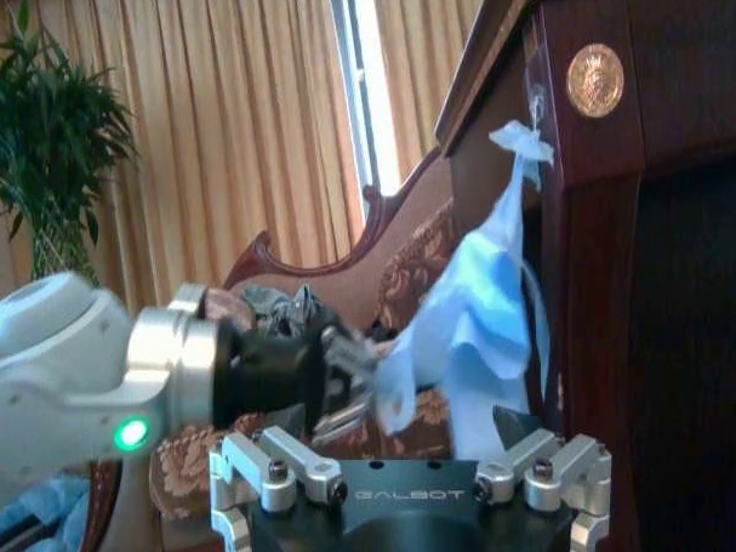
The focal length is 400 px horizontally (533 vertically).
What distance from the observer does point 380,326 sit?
1649 millimetres

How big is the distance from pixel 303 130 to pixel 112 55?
1.339 metres

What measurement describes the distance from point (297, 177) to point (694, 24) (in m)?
2.509

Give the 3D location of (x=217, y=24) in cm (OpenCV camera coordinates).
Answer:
(-99.1, -124.3, 264.7)

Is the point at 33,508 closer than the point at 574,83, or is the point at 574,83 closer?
the point at 574,83

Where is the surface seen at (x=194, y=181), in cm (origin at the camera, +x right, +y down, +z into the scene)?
(-118.9, -48.6, 274.6)

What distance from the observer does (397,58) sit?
2.663m

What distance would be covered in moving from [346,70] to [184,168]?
1.208 m

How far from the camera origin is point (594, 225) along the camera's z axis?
0.323 metres

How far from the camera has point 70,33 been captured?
2.680 meters

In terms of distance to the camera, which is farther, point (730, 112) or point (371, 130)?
point (371, 130)

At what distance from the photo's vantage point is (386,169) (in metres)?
2.727

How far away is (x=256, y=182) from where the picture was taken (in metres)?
2.719

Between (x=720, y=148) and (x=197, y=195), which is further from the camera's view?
(x=197, y=195)

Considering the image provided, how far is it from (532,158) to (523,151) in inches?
0.40

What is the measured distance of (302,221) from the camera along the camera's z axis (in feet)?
8.896

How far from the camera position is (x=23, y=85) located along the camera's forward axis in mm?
1798
